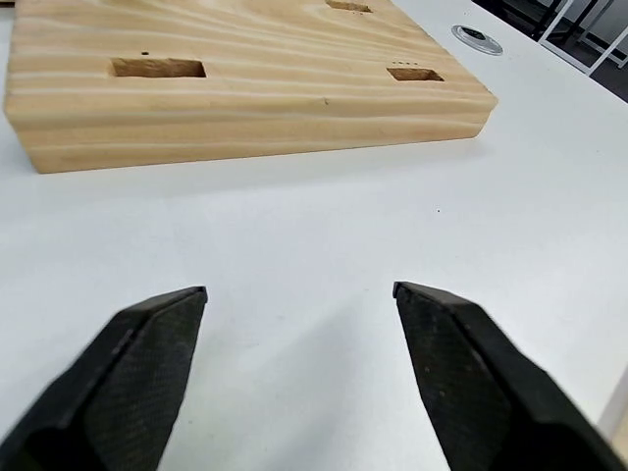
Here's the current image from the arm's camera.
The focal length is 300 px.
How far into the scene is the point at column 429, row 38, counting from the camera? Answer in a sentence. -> The camera is separated from the point at column 429, row 38 by 0.260 metres.
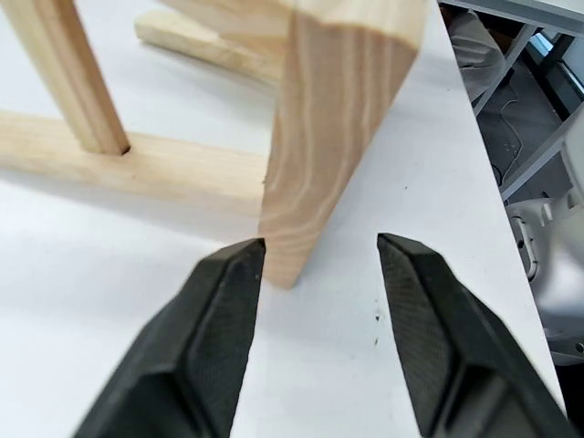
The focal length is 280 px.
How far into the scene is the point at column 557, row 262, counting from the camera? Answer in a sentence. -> The camera is separated from the point at column 557, row 262 by 0.211 metres.
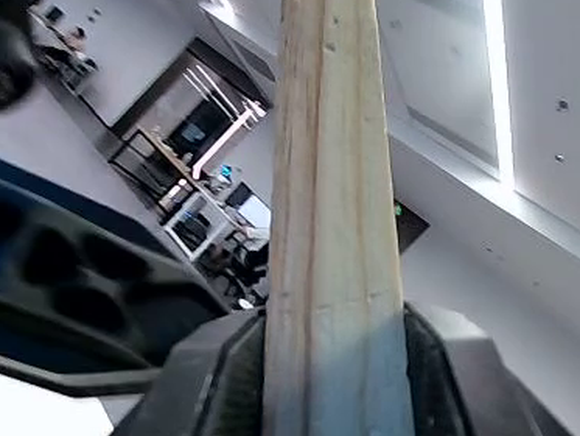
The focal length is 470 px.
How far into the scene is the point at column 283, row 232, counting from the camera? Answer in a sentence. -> The camera is separated from the point at column 283, row 232 by 0.106 metres.
